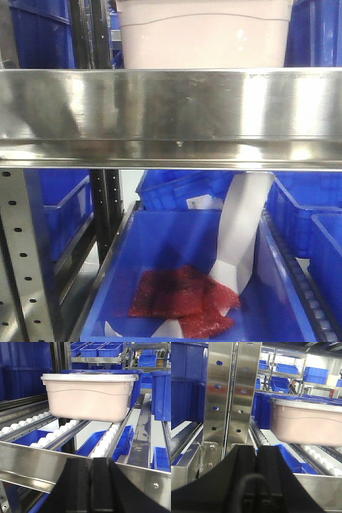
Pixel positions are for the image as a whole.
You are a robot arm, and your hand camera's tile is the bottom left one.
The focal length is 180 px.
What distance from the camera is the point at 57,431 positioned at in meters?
0.52

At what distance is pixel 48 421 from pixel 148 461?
1.476 feet

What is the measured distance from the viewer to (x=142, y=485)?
0.938 feet

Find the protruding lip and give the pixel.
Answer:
[87, 377]

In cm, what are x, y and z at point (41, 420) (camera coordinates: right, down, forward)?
(-15.8, -2.4, 63.2)

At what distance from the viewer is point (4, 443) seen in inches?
15.42

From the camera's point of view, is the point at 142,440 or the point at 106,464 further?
the point at 142,440

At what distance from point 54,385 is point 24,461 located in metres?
0.30

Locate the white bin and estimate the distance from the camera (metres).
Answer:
(89,395), 0.547 metres

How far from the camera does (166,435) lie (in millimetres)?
525

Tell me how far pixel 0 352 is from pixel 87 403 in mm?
582

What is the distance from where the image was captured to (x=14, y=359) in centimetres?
86.2

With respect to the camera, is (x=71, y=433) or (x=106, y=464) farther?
(x=71, y=433)

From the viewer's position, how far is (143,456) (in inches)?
12.60

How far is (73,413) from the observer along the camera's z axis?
1.952 ft

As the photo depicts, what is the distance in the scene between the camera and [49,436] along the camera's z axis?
484 mm

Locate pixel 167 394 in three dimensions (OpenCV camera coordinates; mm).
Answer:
(268, -108, 575)

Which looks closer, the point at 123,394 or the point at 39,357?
the point at 123,394

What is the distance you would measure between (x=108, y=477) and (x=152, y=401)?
0.58 m
